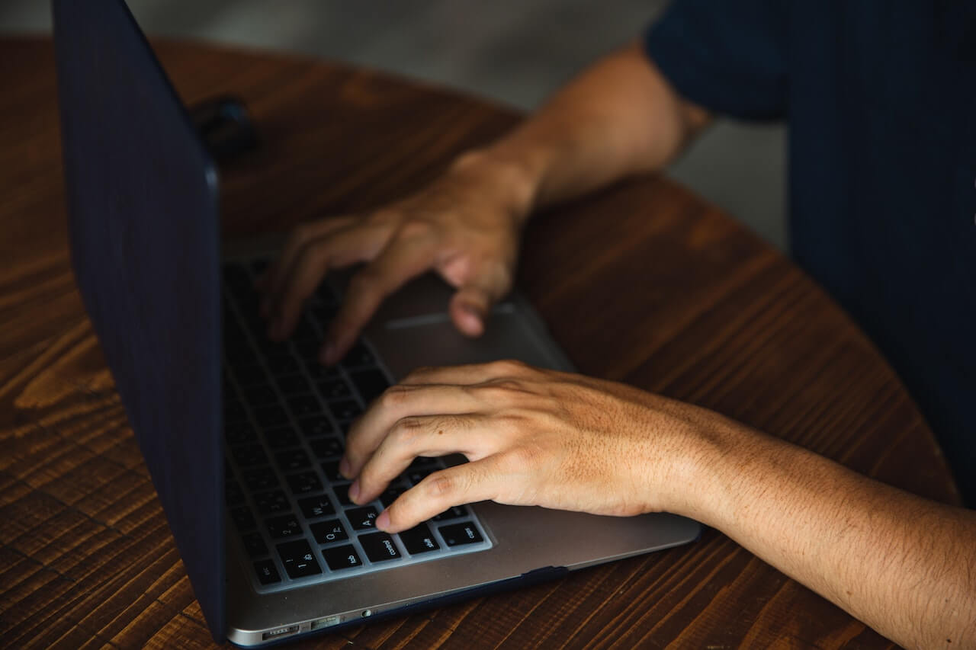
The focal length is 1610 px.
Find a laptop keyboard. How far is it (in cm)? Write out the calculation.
Location: (309, 451)
Opposite edges: (226, 264), (364, 571)
Span in the image = √((364 − 226)² + (571 − 264)²) = 337 px
Physical span ≈ 16.0 cm
Depth = focal length × physical span ÷ span in the image = 1610 × 16.0 ÷ 337 = 76.4 cm
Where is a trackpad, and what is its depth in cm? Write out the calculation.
Location: (456, 346)
Opposite edges: (372, 341), (546, 341)
Span in the image = 546 − 372 = 174 px
Physical span ≈ 9.4 cm
Depth = focal length × physical span ÷ span in the image = 1610 × 9.4 ÷ 174 = 87.0 cm
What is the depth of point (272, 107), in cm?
104.6
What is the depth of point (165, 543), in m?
0.733
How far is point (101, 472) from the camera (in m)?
0.766
